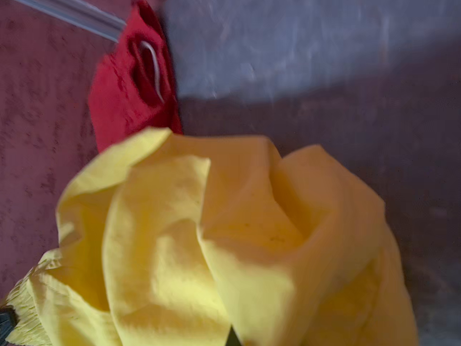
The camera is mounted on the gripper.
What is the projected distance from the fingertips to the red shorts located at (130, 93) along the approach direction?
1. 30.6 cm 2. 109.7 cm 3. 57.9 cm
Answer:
1
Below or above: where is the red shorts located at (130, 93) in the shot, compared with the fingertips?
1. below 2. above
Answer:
2
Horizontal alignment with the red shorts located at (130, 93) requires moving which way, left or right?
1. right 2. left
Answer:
2
